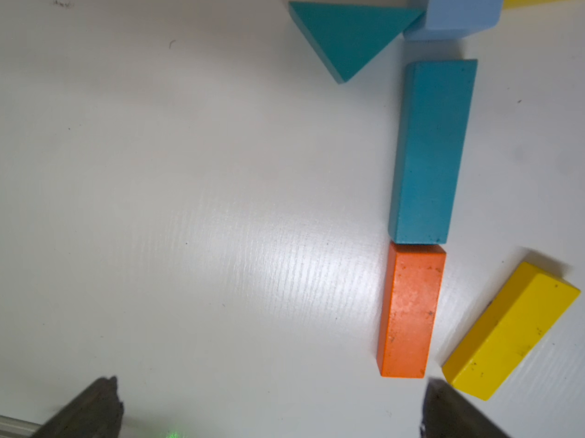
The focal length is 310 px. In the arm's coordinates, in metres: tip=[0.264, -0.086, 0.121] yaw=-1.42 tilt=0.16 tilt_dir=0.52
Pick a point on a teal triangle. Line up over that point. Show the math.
Teal triangle: pixel (346, 35)
Spot straight below the gripper: (281, 245)
Error right in the picture ≈ 0.029 m
Error up in the picture ≈ 0.108 m
Picture right, in the arm's axes = (cos(yaw), sin(yaw)) = (cos(-1.42), sin(-1.42)) = (0.150, -0.989)
Picture up, in the arm's axes = (-sin(yaw), cos(yaw)) = (0.989, 0.150)
Move = error right × picture right + error up × picture up = 0.029 × (0.150, -0.989) + 0.108 × (0.989, 0.150) = (0.111, -0.012) m
Target = tip + move = (0.264, -0.086) + (0.111, -0.012) = (0.375, -0.098) m
Distance to move = √(0.111² + (-0.012)²) = 0.112 m
Lined up to begin with (within 0.02 m)? 0.112 ≥ 0.02, so no
